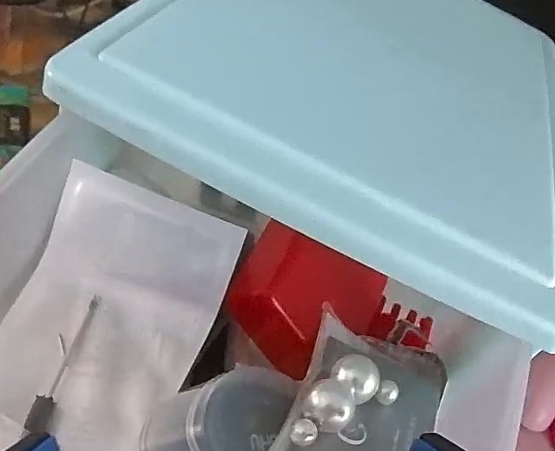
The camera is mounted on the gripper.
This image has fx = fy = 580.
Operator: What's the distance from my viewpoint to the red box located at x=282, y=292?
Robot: 19 cm
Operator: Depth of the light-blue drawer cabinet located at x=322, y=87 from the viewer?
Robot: 19 cm
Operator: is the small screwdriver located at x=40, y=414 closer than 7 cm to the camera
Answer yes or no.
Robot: no
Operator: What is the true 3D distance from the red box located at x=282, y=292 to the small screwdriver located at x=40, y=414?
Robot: 9 cm
